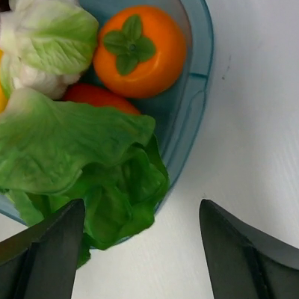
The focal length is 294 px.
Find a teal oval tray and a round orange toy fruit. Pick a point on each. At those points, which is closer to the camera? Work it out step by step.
Teal oval tray: at (200, 38), depth ~ 21.5 cm
Round orange toy fruit: at (140, 52), depth ~ 25.1 cm
Compare the depths: 21.5 < 25.1
Closer: teal oval tray
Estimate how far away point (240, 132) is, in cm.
28.9
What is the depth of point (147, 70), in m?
0.25
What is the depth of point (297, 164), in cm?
27.7
